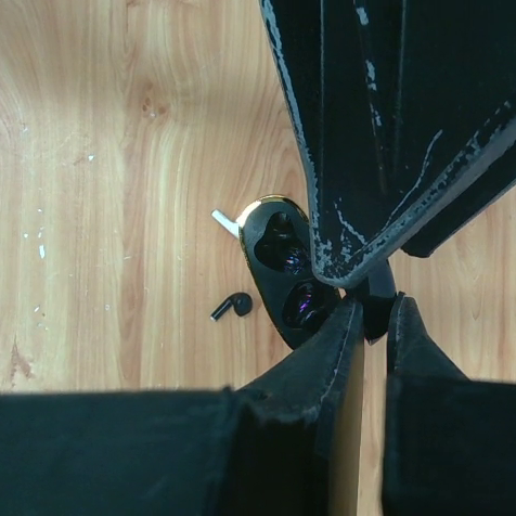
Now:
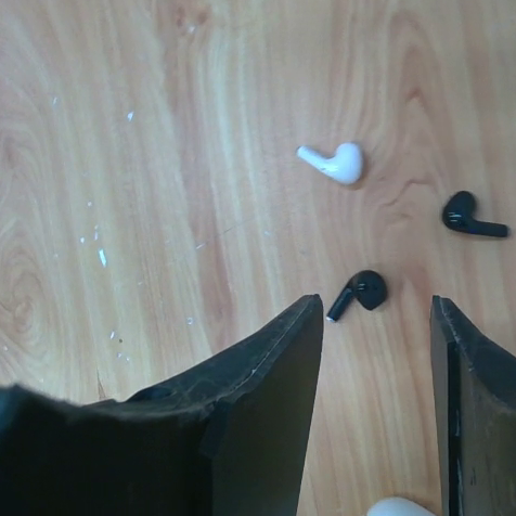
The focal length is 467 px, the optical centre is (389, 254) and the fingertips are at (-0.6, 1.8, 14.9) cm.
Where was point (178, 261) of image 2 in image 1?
[107, 265]
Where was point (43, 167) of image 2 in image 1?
[2, 175]
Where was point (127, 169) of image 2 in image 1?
[79, 194]
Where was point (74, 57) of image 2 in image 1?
[51, 104]
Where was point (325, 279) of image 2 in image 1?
[213, 293]
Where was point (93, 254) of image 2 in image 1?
[34, 247]
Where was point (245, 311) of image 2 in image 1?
[152, 306]
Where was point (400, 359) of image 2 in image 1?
[250, 347]
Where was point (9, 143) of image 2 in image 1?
out of view
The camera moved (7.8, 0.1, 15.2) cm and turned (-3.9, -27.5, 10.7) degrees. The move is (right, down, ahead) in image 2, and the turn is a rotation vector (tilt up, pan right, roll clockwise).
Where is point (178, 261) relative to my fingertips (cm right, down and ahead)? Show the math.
In image 1: (107, 265)
Lens distortion: small
Without the rotation = (107, 265) rotated by (3.9, 27.5, -10.7) degrees = (362, 259)
Disparity in x = 362 − 178 = 184 px
Pixels from centre = 362 − 389 = -27 px
Depth = (focal length × move right − pixels from centre × move ahead) ÷ disparity = (467 × 7.8 − (-27) × 15.2) ÷ 184 = (3642.6 − (-410.4)) ÷ 184 = 4053 ÷ 184 = 22.0 cm
Right of the camera = (x − centre x) × depth ÷ focal length = (178 − 389) × 22.0 ÷ 467 = -9.9 cm
Down from the camera = (y − centre y) × depth ÷ focal length = (261 − 254) × 22.0 ÷ 467 = 0.3 cm
From the fingertips = (right, down, depth) − fingertips = (-9.9, 0.3, 22.0) − (-0.6, 1.8, 14.9) = (-9.3, -1.5, 7.1) cm
Between the fingers? no
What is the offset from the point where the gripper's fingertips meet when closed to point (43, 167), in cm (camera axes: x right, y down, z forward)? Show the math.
In image 1: (2, 175)
Lens distortion: small
Without the rotation = (2, 175) rotated by (3.9, 27.5, -10.7) degrees = (278, 202)
Disparity in x = 278 − 43 = 235 px
Pixels from centre = 278 − 389 = -111 px
Depth = (focal length × move right − pixels from centre × move ahead) ÷ disparity = (467 × 7.8 − (-111) × 15.2) ÷ 235 = (3642.6 − (-1687.2)) ÷ 235 = 5329.8 ÷ 235 = 22.7 cm
Right of the camera ≈ -17.1 cm
Down from the camera ≈ -4.3 cm
From the fingertips = (right, down, depth) − fingertips = (-17.1, -4.3, 22.7) − (-0.6, 1.8, 14.9) = (-16.5, -6.1, 7.8) cm
Between the fingers? no
